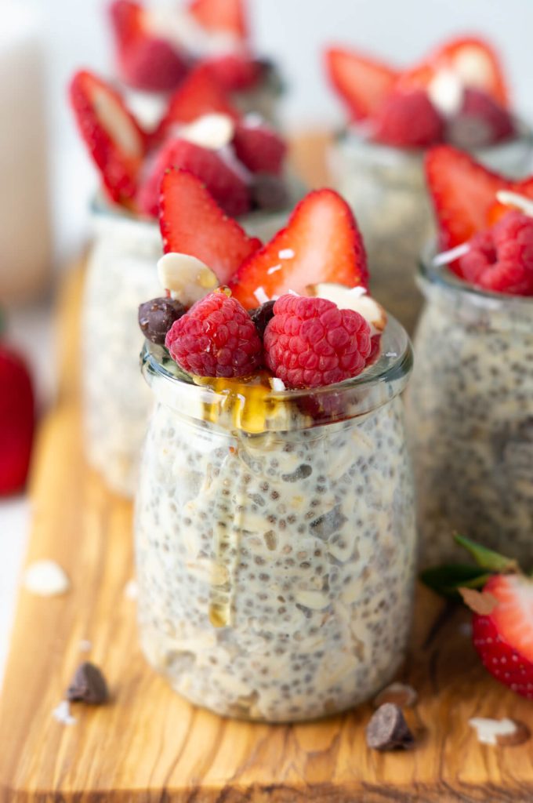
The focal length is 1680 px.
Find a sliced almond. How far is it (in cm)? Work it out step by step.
Location: (353, 303)
Endpoints: (308, 285), (386, 321)
Apparent span = √((386 − 308)² + (321 − 285)²) = 86 px
Real span ≈ 2.0 cm
Depth = focal length × real span / apparent span = 1680 × 2.0 / 86 = 39.1 cm
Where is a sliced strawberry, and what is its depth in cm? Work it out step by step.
Location: (305, 252)
Endpoints: (236, 296), (355, 222)
Apparent span = √((355 − 236)² + (296 − 222)²) = 140 px
Real span ≈ 3.4 cm
Depth = focal length × real span / apparent span = 1680 × 3.4 / 140 = 40.8 cm
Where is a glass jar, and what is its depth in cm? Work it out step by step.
Location: (277, 538)
Endpoints: (264, 717), (287, 394)
Apparent span = √((287 − 264)² + (717 − 394)²) = 324 px
Real span ≈ 7.5 cm
Depth = focal length × real span / apparent span = 1680 × 7.5 / 324 = 38.9 cm
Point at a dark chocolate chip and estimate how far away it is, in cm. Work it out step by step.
Location: (389, 729)
Endpoints: (378, 707), (397, 747)
Apparent span = √((397 − 378)² + (747 − 707)²) = 44 px
Real span ≈ 1.0 cm
Depth = focal length × real span / apparent span = 1680 × 1.0 / 44 = 38.2 cm
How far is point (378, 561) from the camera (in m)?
0.396
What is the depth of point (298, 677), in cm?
39.8
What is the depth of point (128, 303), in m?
0.484
